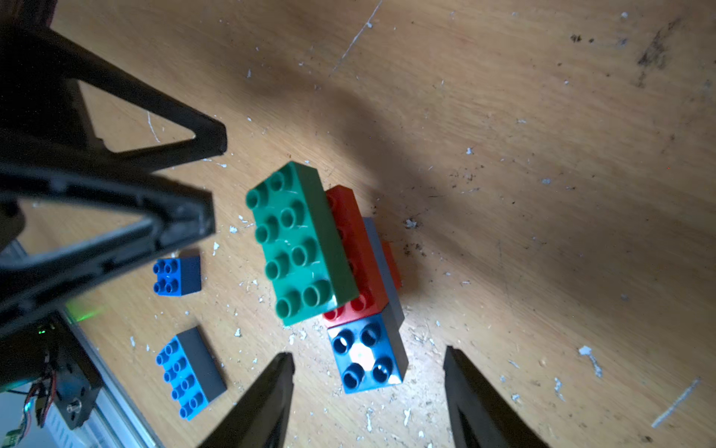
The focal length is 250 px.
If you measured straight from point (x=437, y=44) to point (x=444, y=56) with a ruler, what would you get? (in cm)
1.0 centimetres

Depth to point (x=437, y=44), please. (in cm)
16.7 centimetres

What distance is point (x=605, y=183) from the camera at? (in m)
0.136 metres

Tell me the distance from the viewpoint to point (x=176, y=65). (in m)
0.254 metres

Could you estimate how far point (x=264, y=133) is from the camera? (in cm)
21.6 centimetres

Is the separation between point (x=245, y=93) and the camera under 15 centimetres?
no

